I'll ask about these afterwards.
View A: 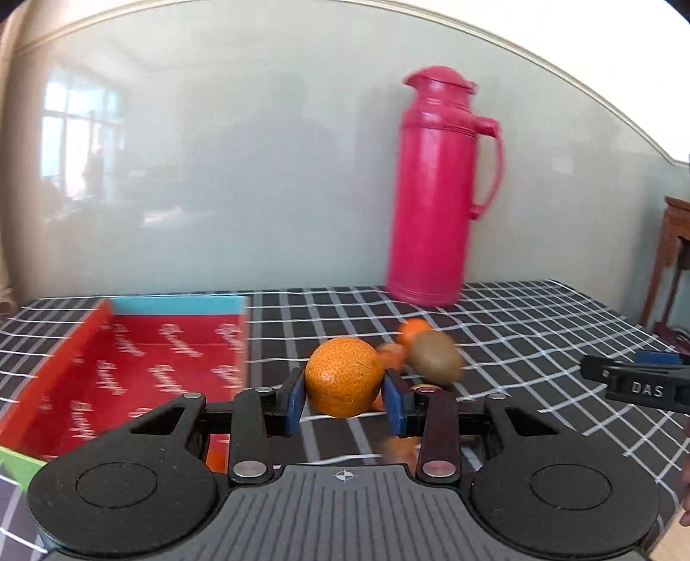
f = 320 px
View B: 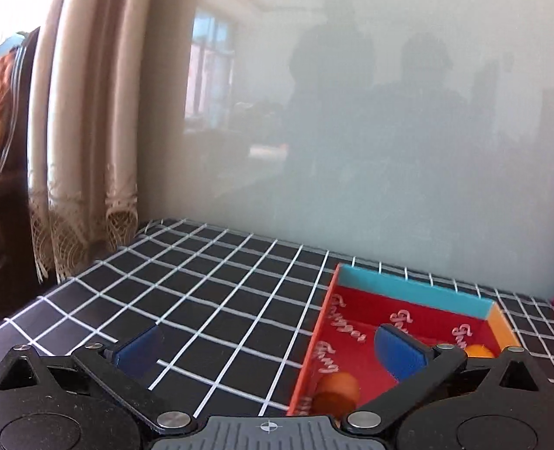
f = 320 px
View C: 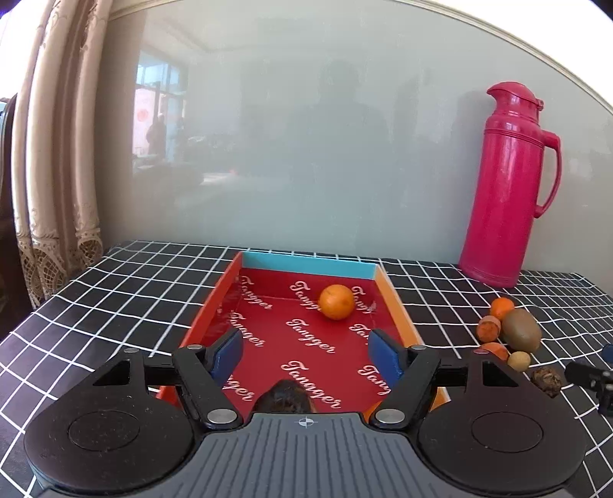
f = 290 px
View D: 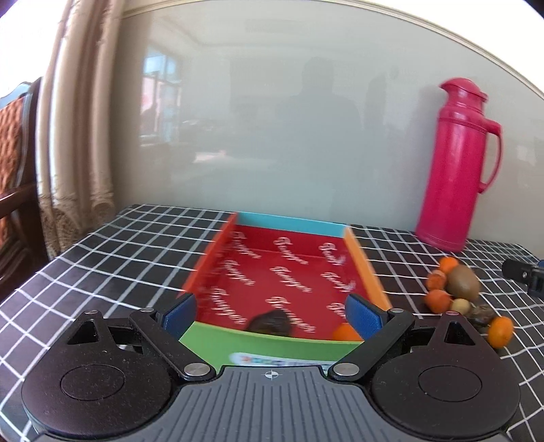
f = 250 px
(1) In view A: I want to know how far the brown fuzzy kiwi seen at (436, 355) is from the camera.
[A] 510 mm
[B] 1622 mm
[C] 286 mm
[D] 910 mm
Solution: C
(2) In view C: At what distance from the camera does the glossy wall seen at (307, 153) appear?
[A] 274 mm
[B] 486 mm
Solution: B
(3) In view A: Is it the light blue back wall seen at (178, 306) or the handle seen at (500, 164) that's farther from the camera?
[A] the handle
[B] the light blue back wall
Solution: A
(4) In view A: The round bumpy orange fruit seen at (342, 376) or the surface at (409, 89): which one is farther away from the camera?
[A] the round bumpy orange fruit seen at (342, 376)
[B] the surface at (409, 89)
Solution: B
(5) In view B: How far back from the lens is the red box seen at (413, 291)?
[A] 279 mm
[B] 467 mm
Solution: A
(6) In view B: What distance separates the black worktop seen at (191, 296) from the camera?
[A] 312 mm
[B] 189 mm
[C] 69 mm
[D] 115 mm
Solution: A
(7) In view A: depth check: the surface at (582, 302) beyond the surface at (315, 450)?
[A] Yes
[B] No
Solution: A
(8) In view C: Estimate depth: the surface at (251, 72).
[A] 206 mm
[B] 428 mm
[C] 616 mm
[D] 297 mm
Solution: B
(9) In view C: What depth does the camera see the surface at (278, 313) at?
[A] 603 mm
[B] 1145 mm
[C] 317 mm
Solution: C
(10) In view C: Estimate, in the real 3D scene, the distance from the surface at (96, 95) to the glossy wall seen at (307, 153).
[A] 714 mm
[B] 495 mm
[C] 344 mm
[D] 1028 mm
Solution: B
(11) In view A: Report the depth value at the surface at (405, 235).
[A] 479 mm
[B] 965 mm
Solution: A
